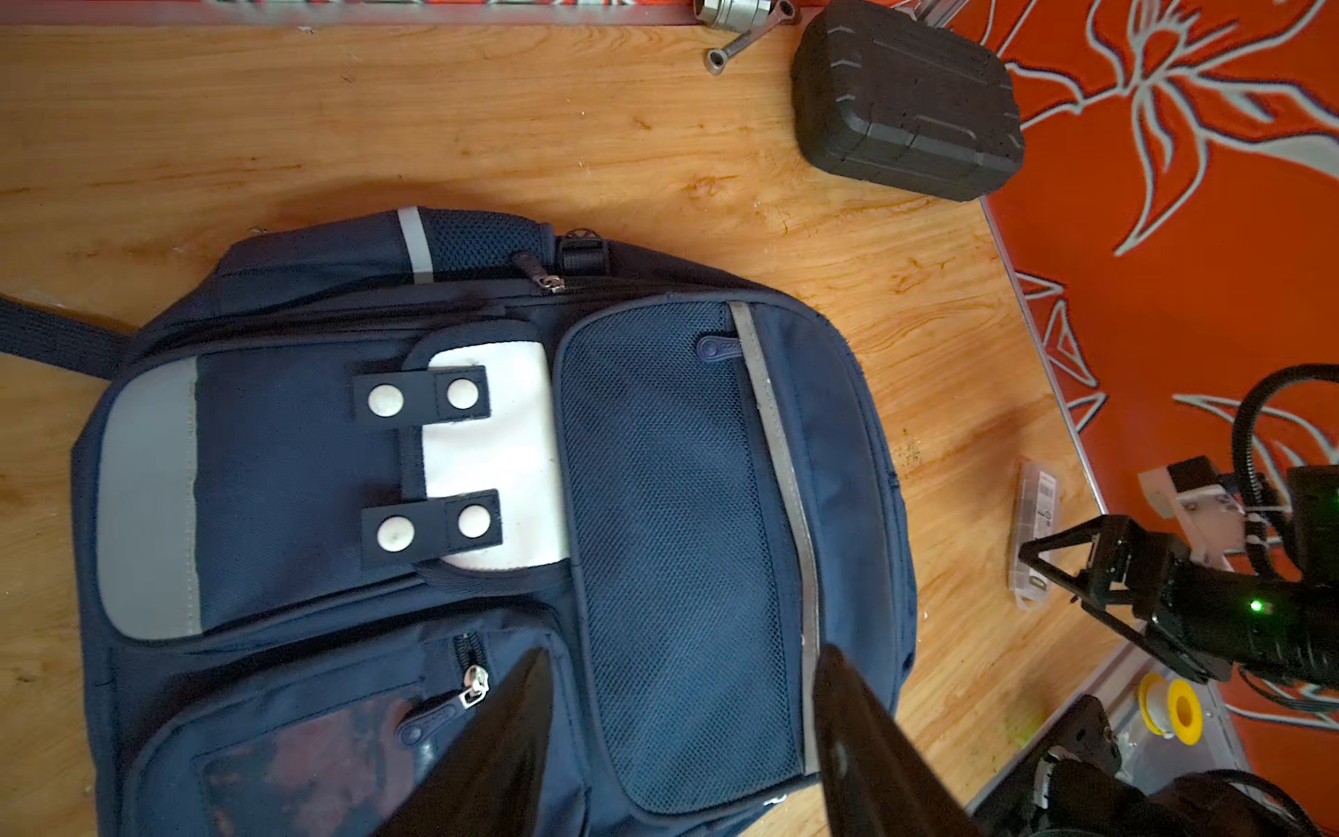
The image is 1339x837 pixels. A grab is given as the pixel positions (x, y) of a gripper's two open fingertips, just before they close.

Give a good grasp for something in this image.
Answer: [[363, 460], [408, 621]]

